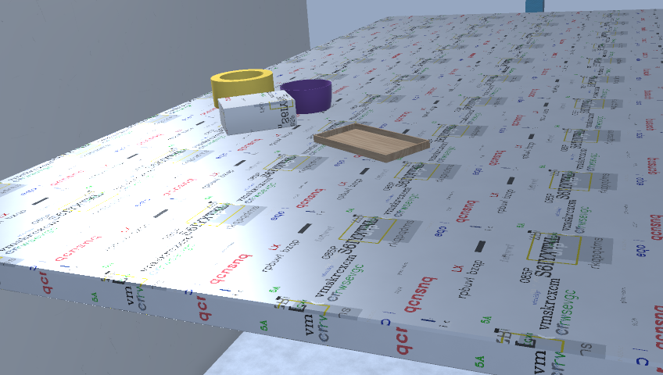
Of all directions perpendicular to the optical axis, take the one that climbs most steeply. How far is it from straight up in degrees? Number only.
20
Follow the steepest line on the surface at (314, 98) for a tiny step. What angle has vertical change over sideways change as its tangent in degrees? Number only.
86
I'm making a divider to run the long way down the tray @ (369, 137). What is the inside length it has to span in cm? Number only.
14.0
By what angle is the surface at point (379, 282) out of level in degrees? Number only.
0
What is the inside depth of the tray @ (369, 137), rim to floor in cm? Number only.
0.8
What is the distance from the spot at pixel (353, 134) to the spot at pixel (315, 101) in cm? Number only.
15.5
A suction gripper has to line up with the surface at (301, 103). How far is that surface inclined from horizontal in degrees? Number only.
83
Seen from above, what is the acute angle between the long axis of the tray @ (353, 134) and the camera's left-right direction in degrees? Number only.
51
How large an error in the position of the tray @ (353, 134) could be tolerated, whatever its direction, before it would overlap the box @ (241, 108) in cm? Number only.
8.8
